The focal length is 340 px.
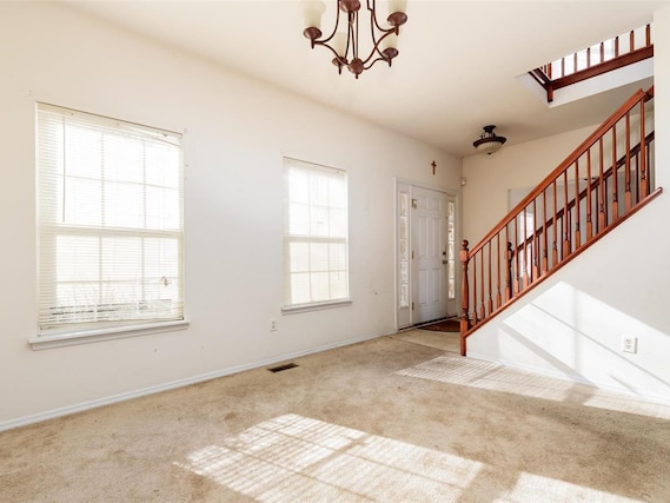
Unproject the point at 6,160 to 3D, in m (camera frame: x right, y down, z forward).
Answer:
(-2.03, -0.56, 2.08)

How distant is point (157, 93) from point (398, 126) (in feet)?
9.51

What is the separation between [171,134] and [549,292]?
3.44 m

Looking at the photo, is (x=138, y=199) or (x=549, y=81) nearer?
(x=138, y=199)

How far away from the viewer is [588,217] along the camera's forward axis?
8.79ft

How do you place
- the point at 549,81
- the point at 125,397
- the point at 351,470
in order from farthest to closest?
1. the point at 549,81
2. the point at 125,397
3. the point at 351,470

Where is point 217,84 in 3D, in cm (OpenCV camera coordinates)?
(-105, -149, 299)

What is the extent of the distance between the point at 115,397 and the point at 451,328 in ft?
13.2

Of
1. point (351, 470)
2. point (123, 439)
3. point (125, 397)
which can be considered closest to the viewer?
point (351, 470)

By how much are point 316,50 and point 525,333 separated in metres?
3.05

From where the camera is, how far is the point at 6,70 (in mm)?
2085

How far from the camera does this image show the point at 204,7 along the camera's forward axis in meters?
2.32

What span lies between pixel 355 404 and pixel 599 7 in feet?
10.8

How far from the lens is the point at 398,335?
4.44m

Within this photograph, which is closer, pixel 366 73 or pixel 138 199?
pixel 138 199

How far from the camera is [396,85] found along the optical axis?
11.0 feet

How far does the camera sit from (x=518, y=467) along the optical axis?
1649 mm

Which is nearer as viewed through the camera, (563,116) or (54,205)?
(54,205)

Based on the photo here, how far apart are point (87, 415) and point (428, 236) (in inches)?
173

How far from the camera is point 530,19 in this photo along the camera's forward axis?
2.48m

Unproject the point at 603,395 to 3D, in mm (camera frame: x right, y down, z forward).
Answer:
(1990, 1064, 2498)

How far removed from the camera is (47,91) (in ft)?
7.26

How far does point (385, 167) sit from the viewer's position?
4.49 meters
